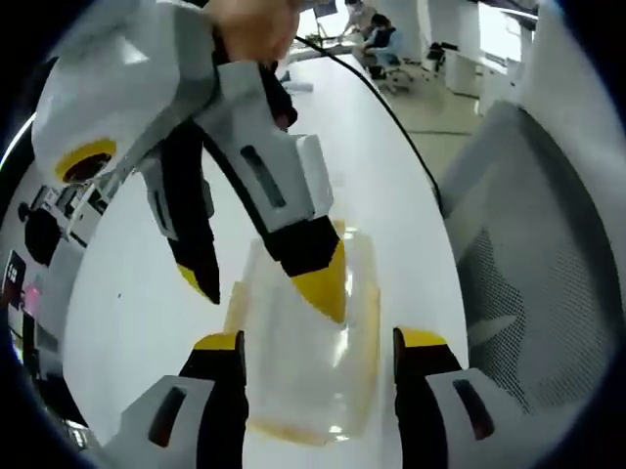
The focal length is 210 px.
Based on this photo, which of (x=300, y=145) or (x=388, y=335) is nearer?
(x=300, y=145)

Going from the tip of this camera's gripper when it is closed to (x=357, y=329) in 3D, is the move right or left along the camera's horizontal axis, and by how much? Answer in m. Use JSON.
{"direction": "right", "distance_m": 0.042}

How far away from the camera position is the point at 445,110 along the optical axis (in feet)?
6.288

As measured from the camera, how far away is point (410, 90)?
2.373 metres

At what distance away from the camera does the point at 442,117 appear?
1.822 m

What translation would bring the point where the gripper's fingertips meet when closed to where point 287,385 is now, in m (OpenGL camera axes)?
(-0.030, -0.103, -0.046)

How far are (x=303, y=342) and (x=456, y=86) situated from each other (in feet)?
13.217

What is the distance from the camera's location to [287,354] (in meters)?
0.191

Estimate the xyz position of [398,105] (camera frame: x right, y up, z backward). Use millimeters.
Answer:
(1006, 1644, -2087)

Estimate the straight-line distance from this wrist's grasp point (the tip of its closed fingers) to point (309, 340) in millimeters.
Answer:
92

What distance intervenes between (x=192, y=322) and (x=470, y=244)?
1.270 feet

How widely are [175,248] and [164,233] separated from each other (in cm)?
1.4

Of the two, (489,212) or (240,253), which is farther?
(240,253)

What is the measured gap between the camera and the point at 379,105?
0.461 m

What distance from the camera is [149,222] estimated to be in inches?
14.91

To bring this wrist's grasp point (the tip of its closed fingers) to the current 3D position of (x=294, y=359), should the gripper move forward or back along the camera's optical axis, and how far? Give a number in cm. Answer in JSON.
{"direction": "forward", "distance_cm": 6.2}

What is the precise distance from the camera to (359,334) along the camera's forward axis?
0.623ft

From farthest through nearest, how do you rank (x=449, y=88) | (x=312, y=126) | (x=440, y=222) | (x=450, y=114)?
(x=449, y=88) → (x=450, y=114) → (x=312, y=126) → (x=440, y=222)

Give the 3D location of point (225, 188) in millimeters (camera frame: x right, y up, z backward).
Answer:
(-180, 93, -367)

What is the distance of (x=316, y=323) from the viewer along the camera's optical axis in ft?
0.671

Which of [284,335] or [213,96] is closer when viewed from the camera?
[213,96]

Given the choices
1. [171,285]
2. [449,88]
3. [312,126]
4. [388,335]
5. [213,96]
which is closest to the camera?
[213,96]

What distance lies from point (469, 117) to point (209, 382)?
308.2 centimetres

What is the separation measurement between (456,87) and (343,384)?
4.042 meters

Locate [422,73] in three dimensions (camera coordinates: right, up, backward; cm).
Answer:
(215.6, 337.6, -290.7)

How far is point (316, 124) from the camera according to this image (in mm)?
441

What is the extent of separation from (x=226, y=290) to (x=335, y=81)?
0.817m
